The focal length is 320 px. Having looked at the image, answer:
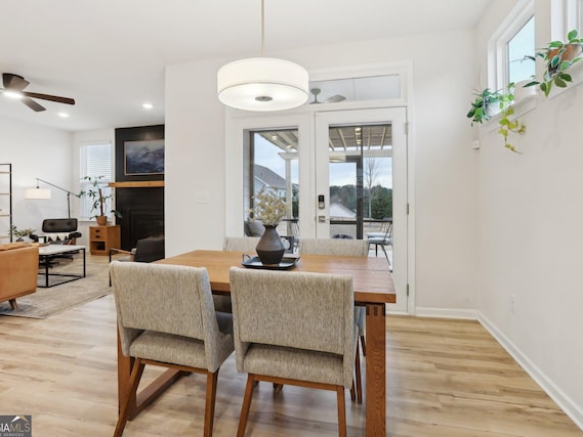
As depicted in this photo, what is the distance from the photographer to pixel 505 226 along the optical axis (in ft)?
8.00

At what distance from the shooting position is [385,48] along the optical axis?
3203mm

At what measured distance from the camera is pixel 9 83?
13.1ft

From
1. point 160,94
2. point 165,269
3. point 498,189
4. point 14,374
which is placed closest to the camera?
point 165,269

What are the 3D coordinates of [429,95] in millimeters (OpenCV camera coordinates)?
(1352, -1202, 3100)

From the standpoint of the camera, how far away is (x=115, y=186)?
6.78 metres

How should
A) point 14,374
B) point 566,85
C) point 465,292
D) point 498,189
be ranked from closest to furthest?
point 566,85 < point 14,374 < point 498,189 < point 465,292

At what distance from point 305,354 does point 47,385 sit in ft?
5.67

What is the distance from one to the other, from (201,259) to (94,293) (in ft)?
8.87

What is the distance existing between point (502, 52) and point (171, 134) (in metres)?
3.47

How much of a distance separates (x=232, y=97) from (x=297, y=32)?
161cm

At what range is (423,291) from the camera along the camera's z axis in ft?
10.4

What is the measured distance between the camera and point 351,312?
48.6 inches

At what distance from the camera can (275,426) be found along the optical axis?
5.29 ft

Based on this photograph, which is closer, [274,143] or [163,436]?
[163,436]

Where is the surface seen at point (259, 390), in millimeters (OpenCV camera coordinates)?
(-193, 1046, 1938)

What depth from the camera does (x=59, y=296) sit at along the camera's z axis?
383 cm

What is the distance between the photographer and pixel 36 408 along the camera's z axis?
69.0 inches

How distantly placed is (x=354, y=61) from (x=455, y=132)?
1242 mm

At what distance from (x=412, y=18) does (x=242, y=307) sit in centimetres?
294

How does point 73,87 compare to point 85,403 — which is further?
point 73,87

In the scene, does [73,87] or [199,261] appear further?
[73,87]

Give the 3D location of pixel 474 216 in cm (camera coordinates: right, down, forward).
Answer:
(176, -2, 303)
